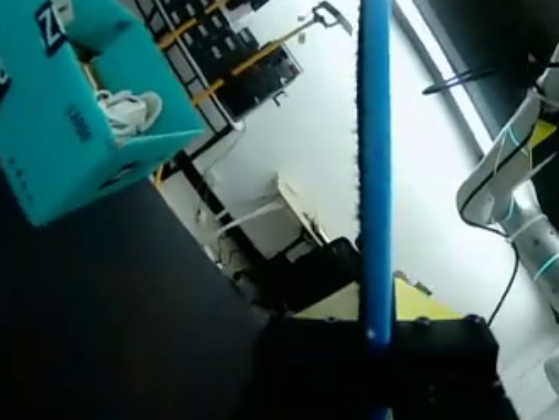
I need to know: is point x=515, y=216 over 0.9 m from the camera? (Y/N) N
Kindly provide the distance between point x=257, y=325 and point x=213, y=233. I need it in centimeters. 245.5 cm
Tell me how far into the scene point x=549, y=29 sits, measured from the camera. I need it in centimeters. 217.1 cm
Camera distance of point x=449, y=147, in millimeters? 3223 mm
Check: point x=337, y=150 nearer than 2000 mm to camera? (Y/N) N
